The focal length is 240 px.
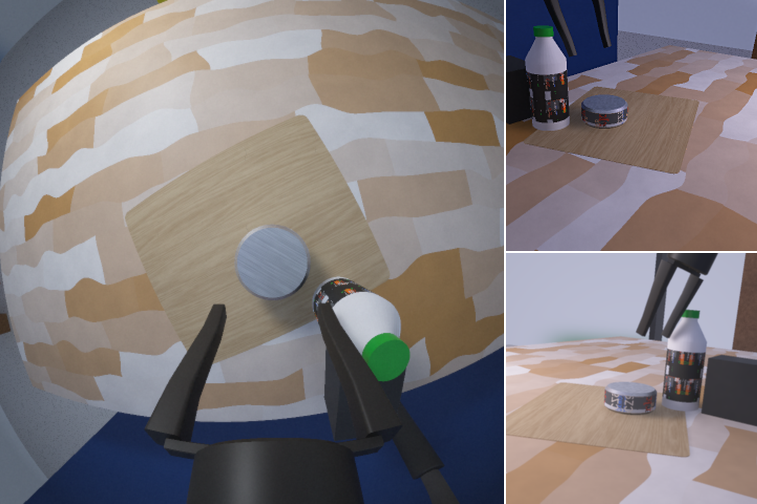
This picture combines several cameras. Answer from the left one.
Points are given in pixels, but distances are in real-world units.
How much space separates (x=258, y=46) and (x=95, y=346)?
22.68 inches

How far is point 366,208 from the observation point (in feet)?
0.905

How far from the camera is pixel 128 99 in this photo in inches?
12.68

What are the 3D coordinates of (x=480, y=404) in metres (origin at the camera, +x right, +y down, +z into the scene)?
(0.608, 0.426, 0.336)

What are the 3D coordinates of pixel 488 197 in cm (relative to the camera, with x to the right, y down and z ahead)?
(37.8, -8.9, 24.2)

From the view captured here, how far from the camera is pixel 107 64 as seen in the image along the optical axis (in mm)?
332

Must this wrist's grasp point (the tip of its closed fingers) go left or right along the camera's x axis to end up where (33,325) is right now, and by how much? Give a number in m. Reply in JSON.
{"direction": "left", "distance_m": 0.524}

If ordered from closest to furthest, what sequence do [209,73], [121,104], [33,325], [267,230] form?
[267,230] < [209,73] < [121,104] < [33,325]

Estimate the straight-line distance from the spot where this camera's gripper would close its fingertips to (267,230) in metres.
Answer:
0.109

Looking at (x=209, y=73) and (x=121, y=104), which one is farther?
(x=121, y=104)

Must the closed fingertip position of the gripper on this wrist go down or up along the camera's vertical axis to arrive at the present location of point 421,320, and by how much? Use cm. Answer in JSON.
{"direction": "down", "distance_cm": 5.2}

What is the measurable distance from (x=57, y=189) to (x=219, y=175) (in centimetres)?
34.4

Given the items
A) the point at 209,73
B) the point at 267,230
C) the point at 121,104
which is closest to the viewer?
the point at 267,230

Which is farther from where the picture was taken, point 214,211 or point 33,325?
point 33,325

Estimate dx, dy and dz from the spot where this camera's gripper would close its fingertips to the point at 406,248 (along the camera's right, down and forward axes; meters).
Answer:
(0.189, -0.049, 0.096)

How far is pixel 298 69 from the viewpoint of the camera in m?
0.281

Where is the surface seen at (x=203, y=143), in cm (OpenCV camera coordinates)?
(-7.0, -14.9, 30.4)

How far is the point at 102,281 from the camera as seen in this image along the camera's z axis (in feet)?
1.096

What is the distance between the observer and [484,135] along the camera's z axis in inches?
9.28

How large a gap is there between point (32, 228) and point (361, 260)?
0.627 metres

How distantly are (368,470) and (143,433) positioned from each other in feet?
2.243

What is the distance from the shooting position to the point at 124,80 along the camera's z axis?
1.064ft

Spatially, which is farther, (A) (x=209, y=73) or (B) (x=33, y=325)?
(B) (x=33, y=325)

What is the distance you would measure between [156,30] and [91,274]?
0.489m

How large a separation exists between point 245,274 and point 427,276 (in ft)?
0.813

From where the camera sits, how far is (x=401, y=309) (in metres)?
0.272

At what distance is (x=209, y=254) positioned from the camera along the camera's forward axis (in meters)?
0.305
